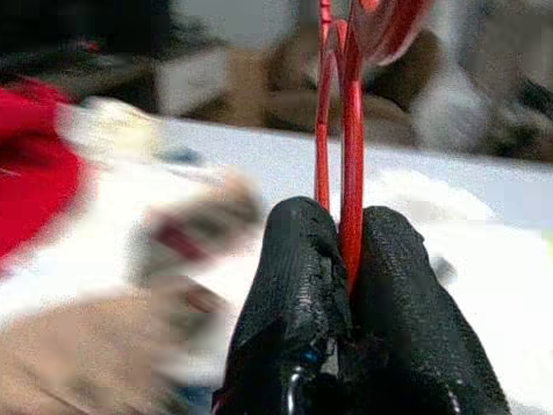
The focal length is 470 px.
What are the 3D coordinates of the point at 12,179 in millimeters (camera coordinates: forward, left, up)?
(389, 213, 23)

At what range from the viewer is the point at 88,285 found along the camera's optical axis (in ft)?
0.973

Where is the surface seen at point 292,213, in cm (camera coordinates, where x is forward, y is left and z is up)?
(8.1, -0.3, -0.1)

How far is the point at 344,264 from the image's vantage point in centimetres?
7.4

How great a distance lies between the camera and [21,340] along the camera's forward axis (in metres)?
0.245

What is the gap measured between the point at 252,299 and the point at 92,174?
1.495 ft

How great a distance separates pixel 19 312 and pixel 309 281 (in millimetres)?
275

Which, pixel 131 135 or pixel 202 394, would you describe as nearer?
pixel 202 394

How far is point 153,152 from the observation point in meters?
0.613

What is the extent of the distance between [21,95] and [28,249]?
0.151 m

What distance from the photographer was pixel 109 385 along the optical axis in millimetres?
232

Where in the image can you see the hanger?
(349, 101)

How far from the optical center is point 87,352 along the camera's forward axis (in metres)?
0.237

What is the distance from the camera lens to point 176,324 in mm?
258

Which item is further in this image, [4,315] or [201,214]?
[201,214]

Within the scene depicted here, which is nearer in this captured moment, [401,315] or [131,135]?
[401,315]

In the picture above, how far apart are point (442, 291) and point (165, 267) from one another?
26.0cm

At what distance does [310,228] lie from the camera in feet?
0.253
